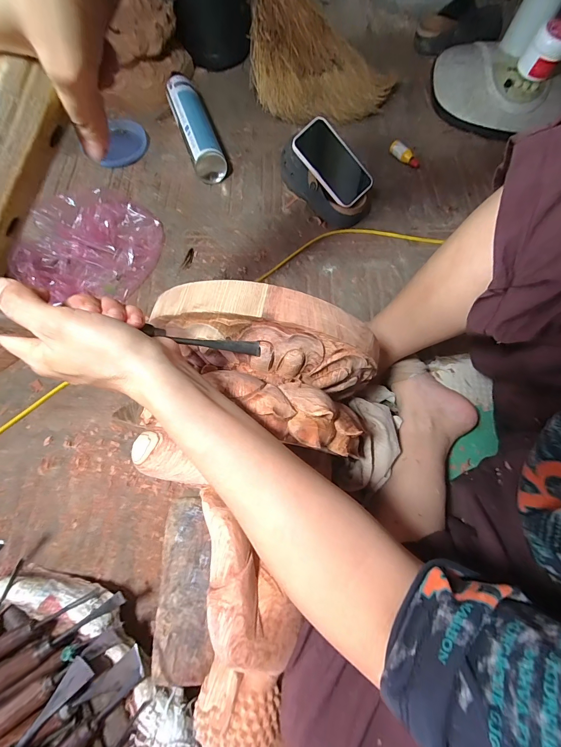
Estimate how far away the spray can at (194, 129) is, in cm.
65.4
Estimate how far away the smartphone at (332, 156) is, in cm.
55.2
